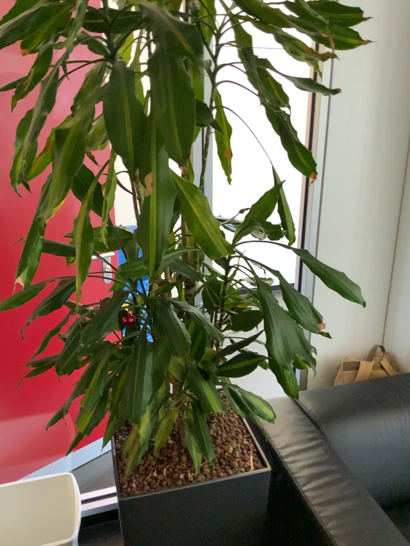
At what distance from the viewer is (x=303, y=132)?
5.87 feet

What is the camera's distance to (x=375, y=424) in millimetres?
1524

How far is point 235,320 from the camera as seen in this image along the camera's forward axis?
1222mm

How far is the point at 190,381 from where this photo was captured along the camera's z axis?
3.45 feet

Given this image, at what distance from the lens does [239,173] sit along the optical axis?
13.2 ft

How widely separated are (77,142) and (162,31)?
0.20 m

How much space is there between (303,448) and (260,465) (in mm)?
180

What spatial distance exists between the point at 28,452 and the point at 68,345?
1329mm

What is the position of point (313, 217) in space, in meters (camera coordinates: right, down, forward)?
(0.43, -0.20, 1.79)

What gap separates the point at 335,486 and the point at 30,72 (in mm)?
1260

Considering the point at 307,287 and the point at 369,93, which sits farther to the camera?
the point at 307,287

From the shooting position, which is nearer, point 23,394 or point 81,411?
point 81,411

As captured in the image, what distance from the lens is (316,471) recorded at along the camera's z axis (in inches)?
50.4

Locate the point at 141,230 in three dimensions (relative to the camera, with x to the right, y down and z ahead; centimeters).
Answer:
(-12, -7, 83)

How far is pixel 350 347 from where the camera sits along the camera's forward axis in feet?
6.52

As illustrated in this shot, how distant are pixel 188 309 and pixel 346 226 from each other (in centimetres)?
103

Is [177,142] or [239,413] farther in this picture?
[239,413]

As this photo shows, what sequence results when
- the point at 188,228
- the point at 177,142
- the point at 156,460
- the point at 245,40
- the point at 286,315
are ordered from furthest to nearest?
1. the point at 156,460
2. the point at 245,40
3. the point at 286,315
4. the point at 188,228
5. the point at 177,142

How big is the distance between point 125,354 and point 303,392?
2.89 ft

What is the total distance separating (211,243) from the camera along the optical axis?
844 millimetres

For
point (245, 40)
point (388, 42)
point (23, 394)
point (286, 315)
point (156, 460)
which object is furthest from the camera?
point (23, 394)

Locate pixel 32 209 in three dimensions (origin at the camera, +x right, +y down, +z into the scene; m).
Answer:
(-0.69, -0.23, 1.83)

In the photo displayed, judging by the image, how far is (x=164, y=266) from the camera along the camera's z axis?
0.93 m
